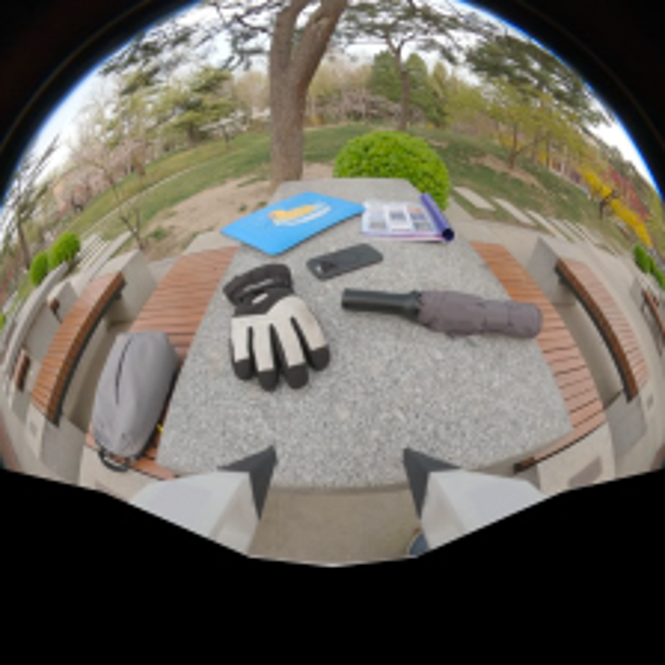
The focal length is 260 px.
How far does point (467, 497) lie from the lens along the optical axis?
0.237 ft

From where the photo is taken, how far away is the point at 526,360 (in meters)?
0.33

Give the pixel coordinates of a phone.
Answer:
(345, 262)

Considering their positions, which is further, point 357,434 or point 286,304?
point 286,304

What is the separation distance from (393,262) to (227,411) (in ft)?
1.37

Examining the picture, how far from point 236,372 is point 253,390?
0.109 feet

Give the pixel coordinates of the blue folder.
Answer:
[292,221]

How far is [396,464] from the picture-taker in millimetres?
249

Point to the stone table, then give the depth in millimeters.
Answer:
(372,402), 306 millimeters

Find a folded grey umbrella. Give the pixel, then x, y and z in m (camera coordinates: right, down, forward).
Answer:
[446, 310], at (0.168, -0.035, 0.356)

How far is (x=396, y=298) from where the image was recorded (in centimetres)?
37.9

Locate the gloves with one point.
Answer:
[274, 331]

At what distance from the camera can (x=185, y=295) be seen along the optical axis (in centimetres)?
106.4

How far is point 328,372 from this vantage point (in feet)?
1.12

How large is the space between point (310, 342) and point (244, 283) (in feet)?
0.59

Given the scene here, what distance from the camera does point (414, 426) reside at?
0.915 feet

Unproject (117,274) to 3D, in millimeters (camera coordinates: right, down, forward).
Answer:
(-1516, -421, 1304)

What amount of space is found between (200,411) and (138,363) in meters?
0.51

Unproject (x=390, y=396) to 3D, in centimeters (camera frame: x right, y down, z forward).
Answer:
(7.1, 7.7, 30.9)

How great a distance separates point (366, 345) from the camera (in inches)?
14.46

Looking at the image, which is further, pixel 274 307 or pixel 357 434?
pixel 274 307

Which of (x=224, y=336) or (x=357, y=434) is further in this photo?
(x=224, y=336)

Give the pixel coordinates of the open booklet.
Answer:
(405, 221)
